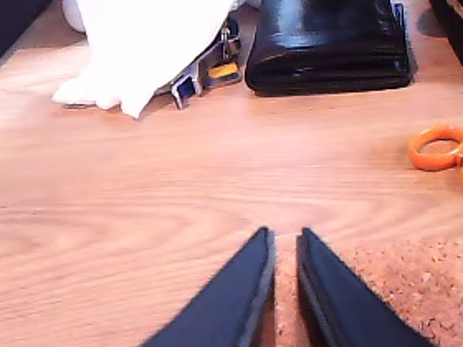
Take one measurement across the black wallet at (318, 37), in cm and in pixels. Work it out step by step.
Physical size ≈ 8.9 cm
Edge pixels: (253, 41), (405, 33)
Size in the image = √((405 − 253)² + (41 − 33)²) = 152 px
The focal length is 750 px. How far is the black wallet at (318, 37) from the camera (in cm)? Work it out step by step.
Depth = focal length × physical size ÷ size in the image = 750 × 8.9 ÷ 152 = 43.9 cm
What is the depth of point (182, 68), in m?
0.437
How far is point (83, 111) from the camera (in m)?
0.444
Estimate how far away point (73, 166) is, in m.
0.397
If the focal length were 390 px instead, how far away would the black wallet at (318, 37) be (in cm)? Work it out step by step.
Depth = focal length × physical size ÷ size in the image = 390 × 8.9 ÷ 152 = 22.8 cm
